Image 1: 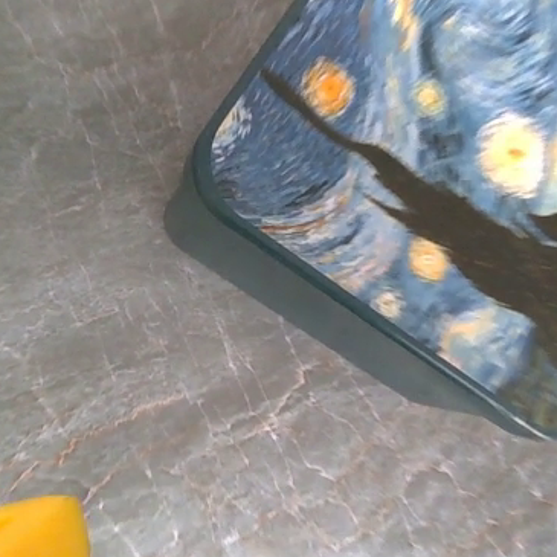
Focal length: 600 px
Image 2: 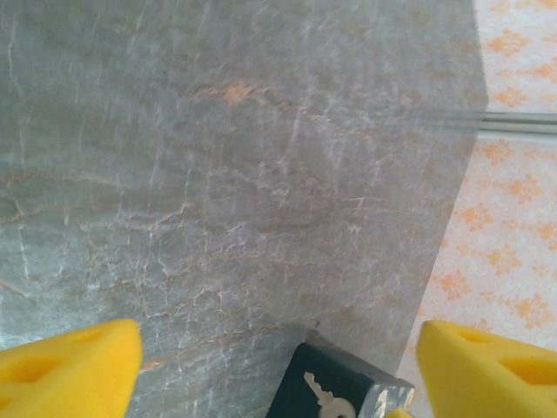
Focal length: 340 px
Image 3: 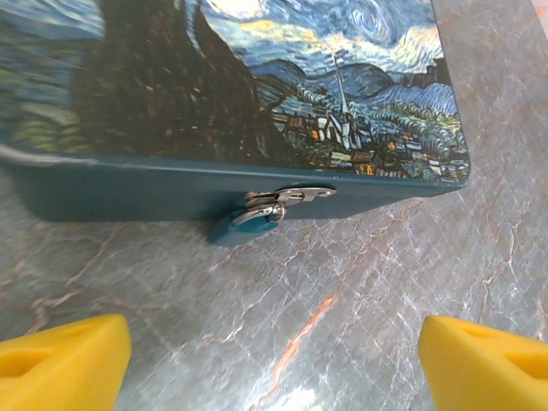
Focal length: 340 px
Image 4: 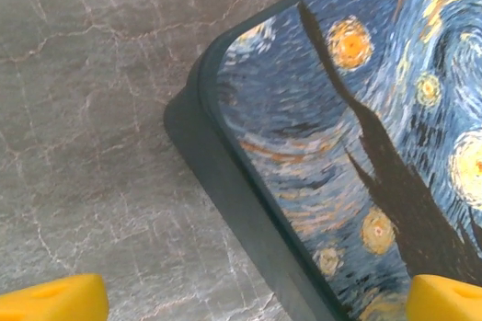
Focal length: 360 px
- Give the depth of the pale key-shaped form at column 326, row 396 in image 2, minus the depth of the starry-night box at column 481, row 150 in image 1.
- 0.132 metres
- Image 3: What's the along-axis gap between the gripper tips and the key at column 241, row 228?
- 0.050 metres
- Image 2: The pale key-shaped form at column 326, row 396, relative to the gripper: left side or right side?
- right
